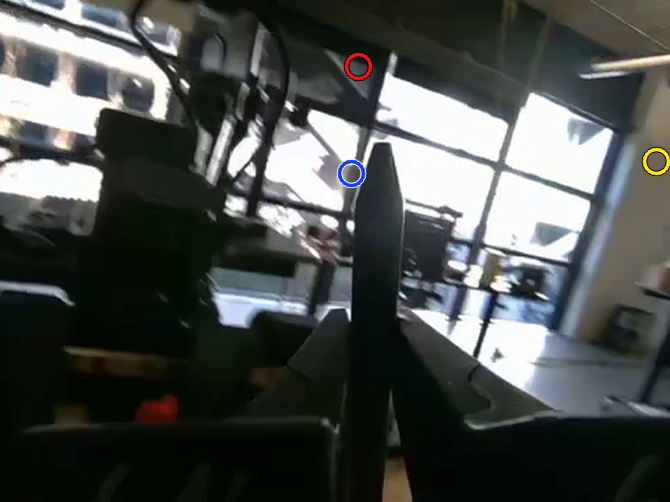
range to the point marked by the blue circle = 12.2 feet
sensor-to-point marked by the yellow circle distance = 14.8 feet
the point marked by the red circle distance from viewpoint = 11.2 feet
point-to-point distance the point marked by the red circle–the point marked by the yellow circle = 10.7 feet
